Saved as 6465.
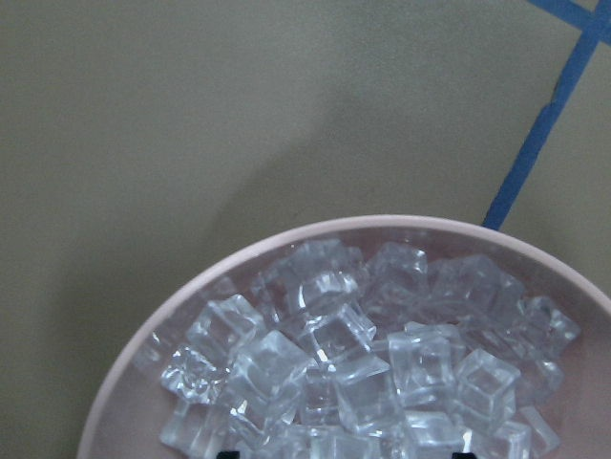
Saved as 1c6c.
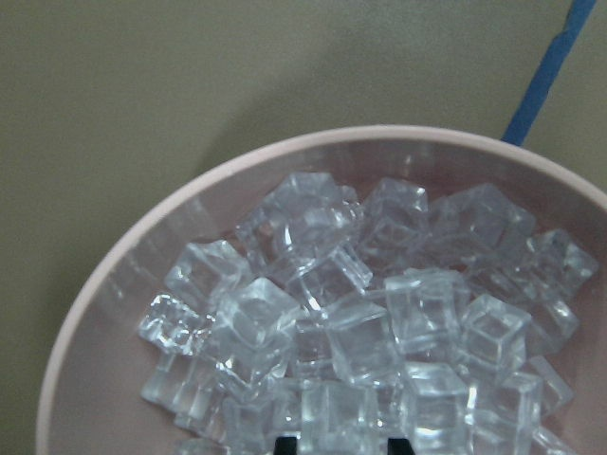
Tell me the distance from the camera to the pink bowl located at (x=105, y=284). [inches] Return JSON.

{"estimate_in": 4.8}

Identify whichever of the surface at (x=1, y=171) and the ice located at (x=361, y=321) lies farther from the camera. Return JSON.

{"estimate": "surface at (x=1, y=171)"}

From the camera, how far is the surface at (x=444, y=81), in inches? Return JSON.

{"estimate_in": 8.2}

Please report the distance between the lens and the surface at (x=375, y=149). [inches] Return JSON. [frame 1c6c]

{"estimate_in": 4.9}

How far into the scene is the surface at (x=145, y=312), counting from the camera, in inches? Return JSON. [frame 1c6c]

{"estimate_in": 6.4}

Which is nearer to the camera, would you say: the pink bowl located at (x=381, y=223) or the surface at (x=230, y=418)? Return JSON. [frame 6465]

{"estimate": "pink bowl located at (x=381, y=223)"}

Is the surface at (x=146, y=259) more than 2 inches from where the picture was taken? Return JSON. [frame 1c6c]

{"estimate": true}

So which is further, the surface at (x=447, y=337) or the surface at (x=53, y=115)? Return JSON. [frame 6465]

{"estimate": "surface at (x=53, y=115)"}

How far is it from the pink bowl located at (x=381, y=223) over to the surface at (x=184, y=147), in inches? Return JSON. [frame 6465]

{"estimate_in": 5.3}

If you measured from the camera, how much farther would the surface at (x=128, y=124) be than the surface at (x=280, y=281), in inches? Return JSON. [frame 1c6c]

{"estimate_in": 1.7}

